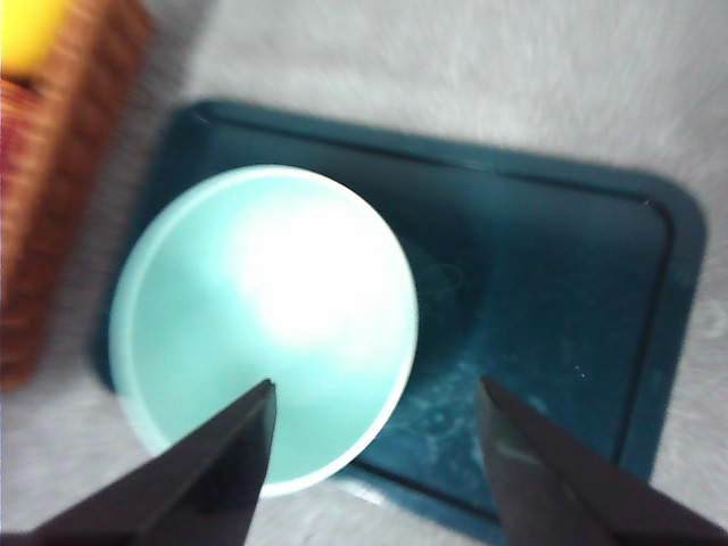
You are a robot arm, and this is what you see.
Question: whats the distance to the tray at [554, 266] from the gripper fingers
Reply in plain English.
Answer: From the fingertips, the distance to the tray at [554, 266] comes to 12.6 cm.

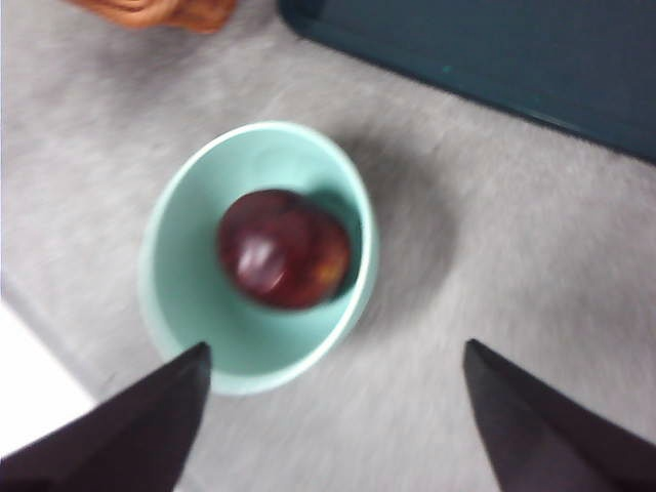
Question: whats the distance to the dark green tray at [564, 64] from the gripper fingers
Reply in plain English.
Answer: From the fingertips, the distance to the dark green tray at [564, 64] comes to 18.0 cm.

